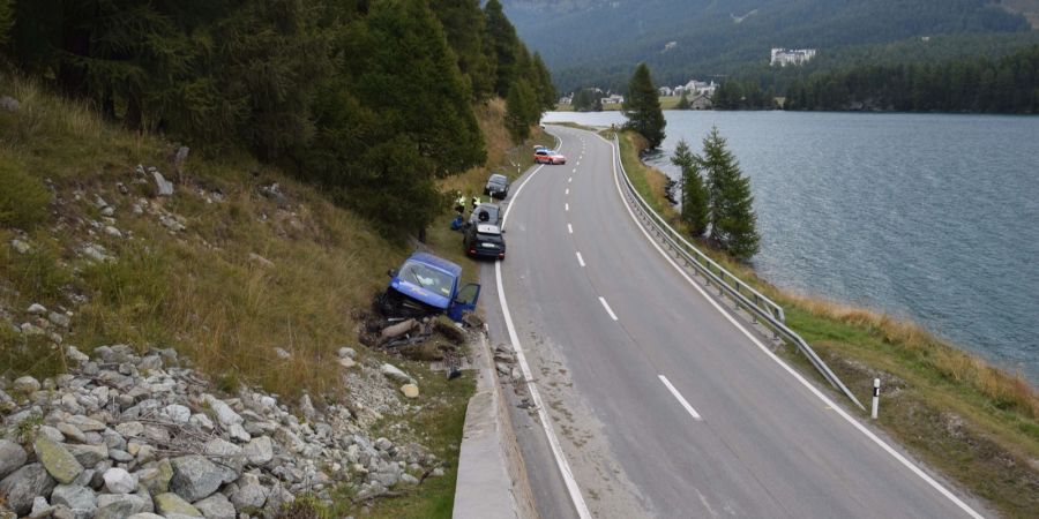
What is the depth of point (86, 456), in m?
5.973
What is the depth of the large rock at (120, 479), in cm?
586.3
